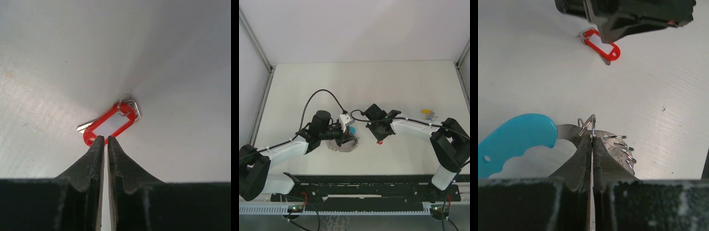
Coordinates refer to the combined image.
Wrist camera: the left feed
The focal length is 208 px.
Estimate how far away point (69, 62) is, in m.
0.14
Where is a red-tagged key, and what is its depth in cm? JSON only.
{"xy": [111, 124], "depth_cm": 17.1}
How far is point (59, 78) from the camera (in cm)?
14.9
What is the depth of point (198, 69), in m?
0.16
